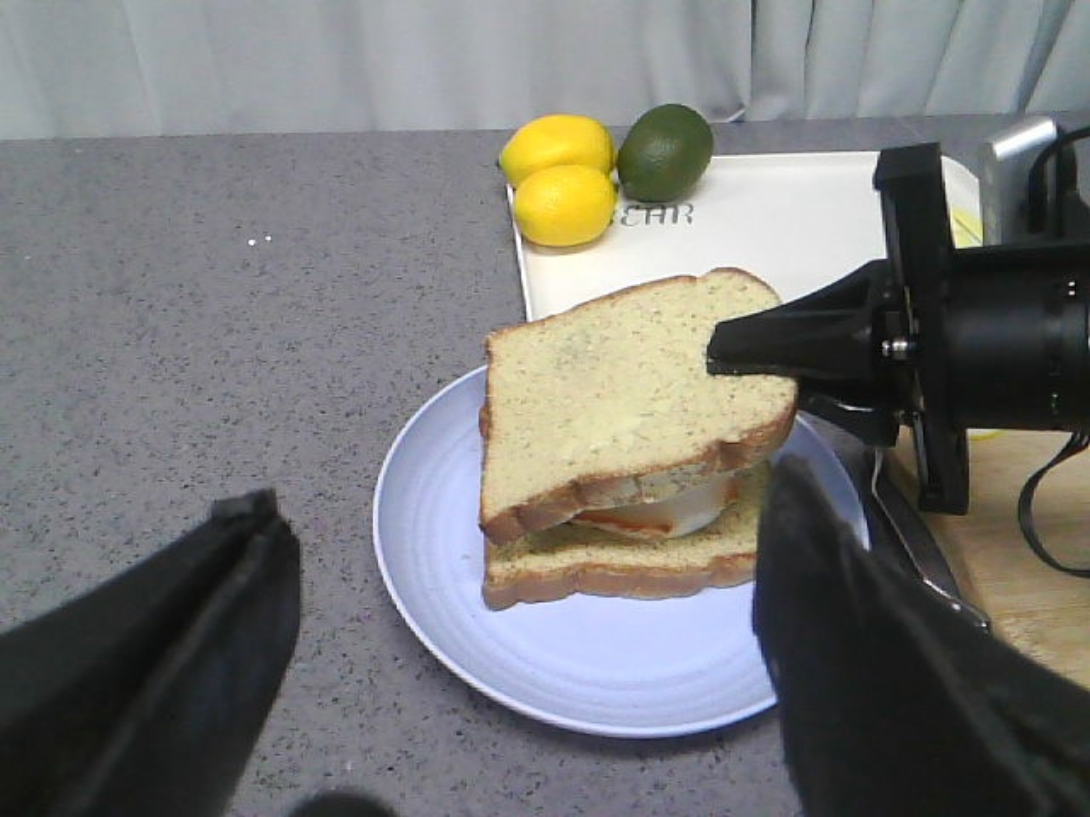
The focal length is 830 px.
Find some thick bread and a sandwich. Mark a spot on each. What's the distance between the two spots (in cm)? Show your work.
Thick bread: at (607, 412), depth ≈ 35.1 cm
Sandwich: at (625, 460), depth ≈ 32.9 cm
Offset across the image ≈ 1.9 cm
Depth offset = 35.1 − 32.9 = 2.2 cm
Total distance = √(offset across the image² + depth offset²) = √(1.9² + 2.2²) = 2.9 cm
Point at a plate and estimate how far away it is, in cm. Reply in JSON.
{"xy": [619, 668], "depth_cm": 35.0}
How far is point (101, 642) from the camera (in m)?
0.072
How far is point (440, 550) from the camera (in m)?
0.383
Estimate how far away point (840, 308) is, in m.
0.319
